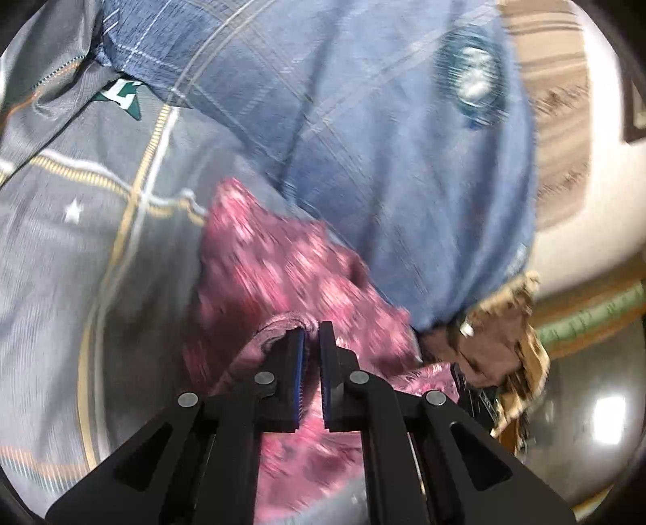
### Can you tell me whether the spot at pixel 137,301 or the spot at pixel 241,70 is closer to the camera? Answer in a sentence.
It's the spot at pixel 137,301.

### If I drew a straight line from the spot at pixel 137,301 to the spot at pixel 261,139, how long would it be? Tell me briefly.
About 205 mm.

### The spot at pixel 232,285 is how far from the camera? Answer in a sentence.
That's 137 mm.

